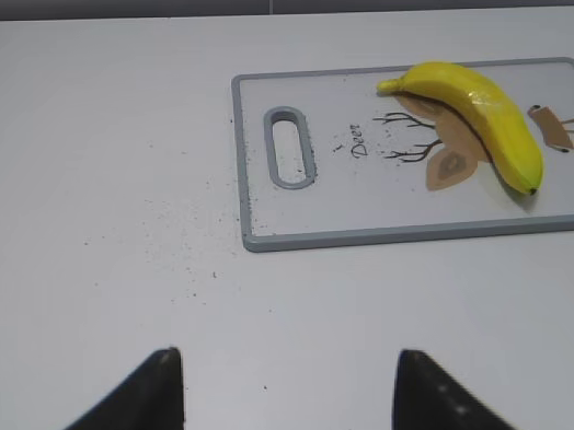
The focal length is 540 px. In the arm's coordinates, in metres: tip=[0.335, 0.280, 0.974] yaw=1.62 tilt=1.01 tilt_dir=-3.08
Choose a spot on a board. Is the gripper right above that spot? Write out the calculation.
Board: at (254, 164)
Going straight down, the gripper lands: below the picture
Error right in the picture: about -0.027 m
Error up in the picture: about 0.301 m
Picture right, in the arm's axes = (cos(yaw), sin(yaw)) = (cos(1.62), sin(1.62)) = (-0.049, 0.999)
Picture up, in the arm's axes = (-sin(yaw), cos(yaw)) = (-0.999, -0.049)
Move = error right * picture right + error up * picture up = -0.027 * (-0.049, 0.999) + 0.301 * (-0.999, -0.049) = (-0.299, -0.042) m
New position = tip + move = (0.335, 0.280) + (-0.299, -0.042) = (0.036, 0.238) m
Distance to move = sqrt((-0.299)^2 + (-0.042)^2) = 0.302 m
Lined up (within 0.02 m)? 0.302 >= 0.02, so no
